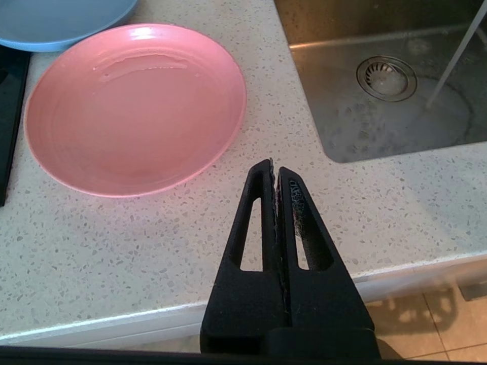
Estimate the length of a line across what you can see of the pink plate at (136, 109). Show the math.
Physical span: about 20.2 cm
Endpoints: (31, 151), (239, 69)
Span in pixels = sqrt((239 - 31)^2 + (151 - 69)^2) = 224 px
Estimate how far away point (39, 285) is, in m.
0.256
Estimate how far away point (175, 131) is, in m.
0.324
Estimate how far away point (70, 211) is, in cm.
28.3
